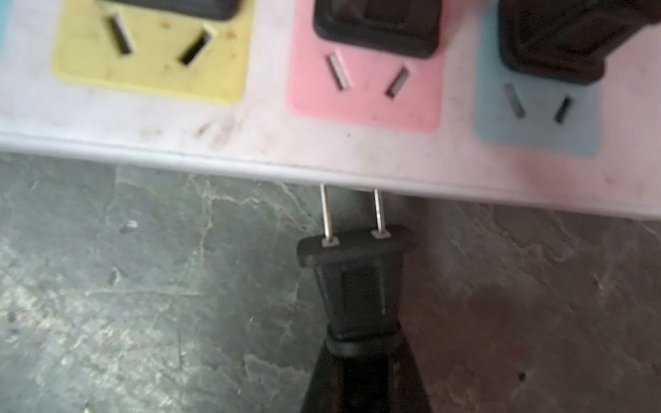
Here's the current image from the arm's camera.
[request] depth of the spot at x=272, y=356
In m, please.
[reply] approx. 0.11 meters
[request] depth of the spot at x=390, y=411
In m, please.
[reply] approx. 0.08 meters
[request] depth of the spot at x=635, y=73
In m, please.
[reply] approx. 0.08 meters
[request] depth of the spot at x=616, y=88
In m, please.
[reply] approx. 0.08 meters
[request] depth of the spot at x=571, y=386
In m, please.
[reply] approx. 0.12 meters
